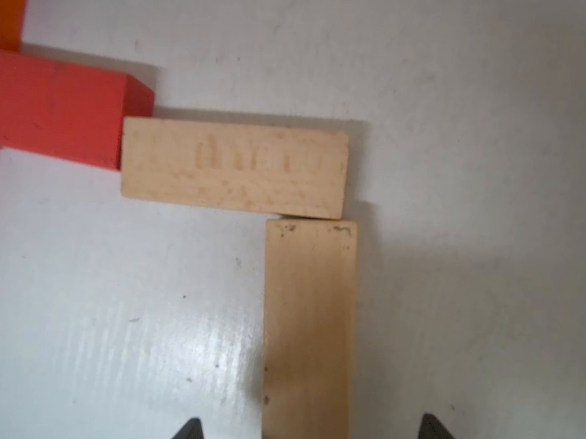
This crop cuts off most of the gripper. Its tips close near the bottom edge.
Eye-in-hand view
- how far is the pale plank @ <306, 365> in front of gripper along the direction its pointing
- 0.8 cm
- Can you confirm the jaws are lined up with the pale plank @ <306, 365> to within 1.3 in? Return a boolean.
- True
